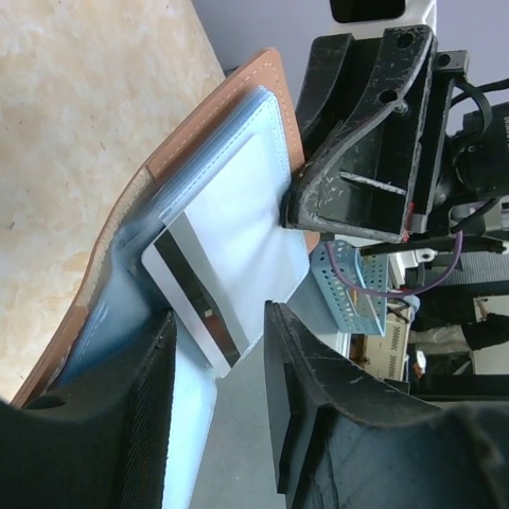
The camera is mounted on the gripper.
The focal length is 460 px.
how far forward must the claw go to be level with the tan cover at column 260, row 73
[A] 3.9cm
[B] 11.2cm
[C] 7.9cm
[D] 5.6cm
D

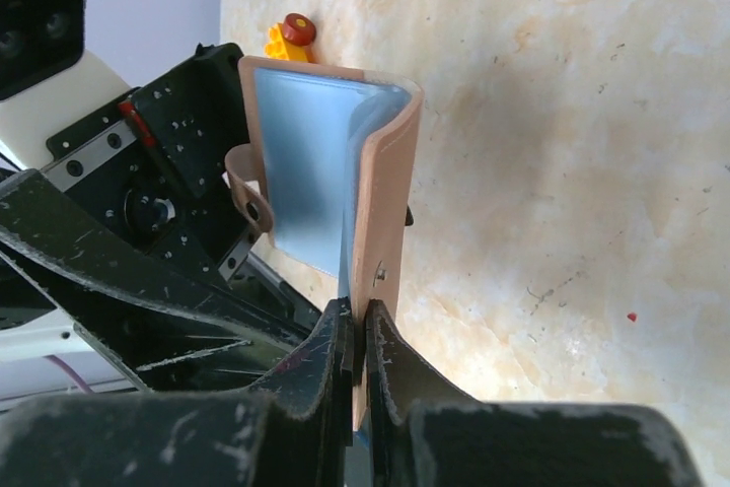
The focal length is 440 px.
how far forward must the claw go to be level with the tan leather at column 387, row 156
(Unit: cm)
1.0cm

